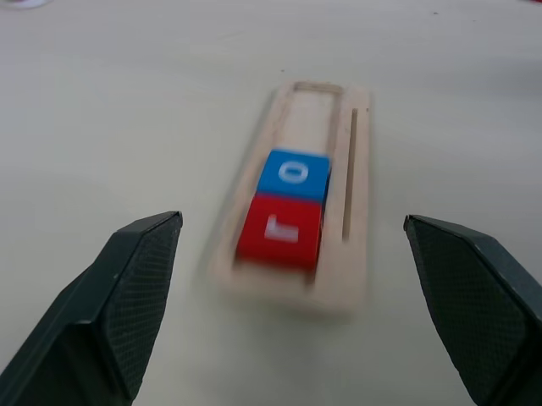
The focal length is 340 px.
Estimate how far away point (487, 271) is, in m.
0.07
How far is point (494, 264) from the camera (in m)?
0.07
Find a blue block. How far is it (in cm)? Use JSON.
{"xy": [290, 173], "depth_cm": 16.3}
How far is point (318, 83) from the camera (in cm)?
24.0
